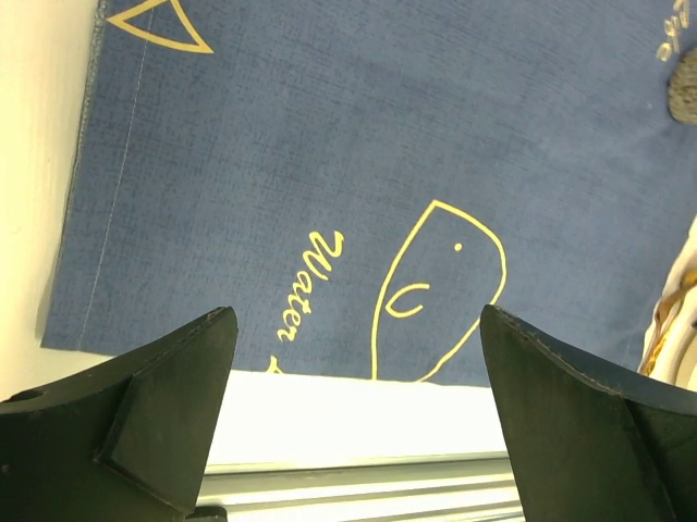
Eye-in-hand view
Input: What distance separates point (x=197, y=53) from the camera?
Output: 23.0 cm
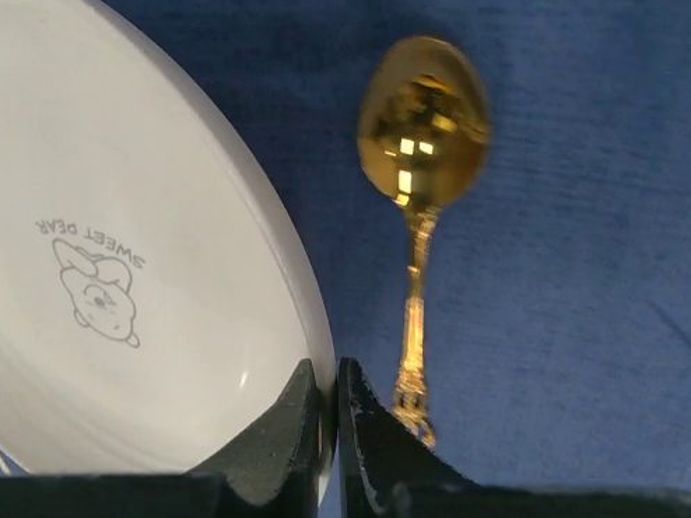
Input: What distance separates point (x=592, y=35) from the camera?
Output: 13.3 cm
